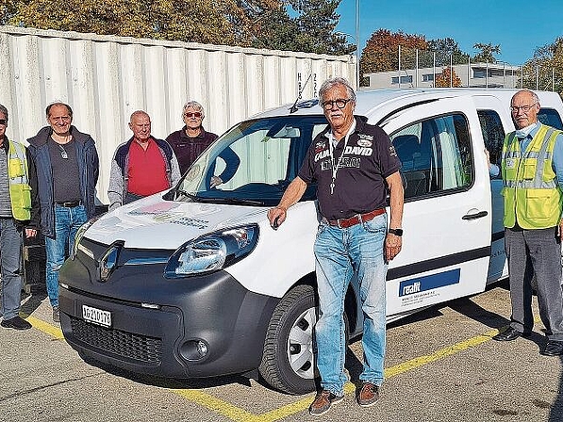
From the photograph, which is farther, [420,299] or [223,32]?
[223,32]

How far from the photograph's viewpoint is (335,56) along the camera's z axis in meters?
11.3

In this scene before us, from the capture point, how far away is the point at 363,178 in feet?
12.8

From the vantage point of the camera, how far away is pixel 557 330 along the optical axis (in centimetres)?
506

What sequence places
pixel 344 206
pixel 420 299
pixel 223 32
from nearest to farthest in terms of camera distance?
pixel 344 206 → pixel 420 299 → pixel 223 32

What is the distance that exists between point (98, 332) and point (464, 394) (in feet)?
7.49

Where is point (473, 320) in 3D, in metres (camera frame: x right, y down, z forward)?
(1.66, 0.95, 6.03)

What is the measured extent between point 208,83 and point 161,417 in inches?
245

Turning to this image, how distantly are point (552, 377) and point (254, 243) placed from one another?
2226 millimetres

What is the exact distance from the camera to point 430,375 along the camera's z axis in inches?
185

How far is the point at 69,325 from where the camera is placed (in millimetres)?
4461

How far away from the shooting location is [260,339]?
3997 millimetres

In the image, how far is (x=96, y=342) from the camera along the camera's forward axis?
424 cm

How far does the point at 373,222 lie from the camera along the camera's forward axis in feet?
12.9

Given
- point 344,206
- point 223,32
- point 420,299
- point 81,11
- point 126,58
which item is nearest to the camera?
point 344,206

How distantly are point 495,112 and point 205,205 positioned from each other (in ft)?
8.83

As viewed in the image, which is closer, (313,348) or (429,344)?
(313,348)

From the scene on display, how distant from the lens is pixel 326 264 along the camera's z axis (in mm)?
3978

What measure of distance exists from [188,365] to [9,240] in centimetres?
264

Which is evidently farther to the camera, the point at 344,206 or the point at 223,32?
the point at 223,32

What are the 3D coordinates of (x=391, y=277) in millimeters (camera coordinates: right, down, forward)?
(720, 434, 4567)

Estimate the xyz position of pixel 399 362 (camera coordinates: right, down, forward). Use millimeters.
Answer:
(833, 1070, 4947)

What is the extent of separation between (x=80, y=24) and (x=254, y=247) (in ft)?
83.8
